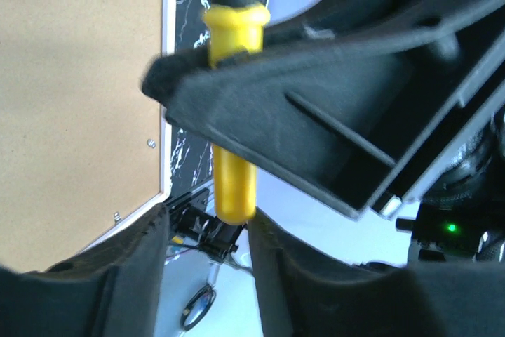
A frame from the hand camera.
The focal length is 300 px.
Input: How far to the side of the end effector does the yellow-handled screwdriver lie? Don't use digits.
Output: Nine millimetres right.
Input: how much left or right till im lined up with the plain brown backing board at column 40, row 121
Don't use digits.
Output: One hundred fifty-two millimetres left.
Input: What advance is still needed to bring the fingertips level with the plain brown backing board? Don't use digits.
Output: One hundred twenty-six millimetres.
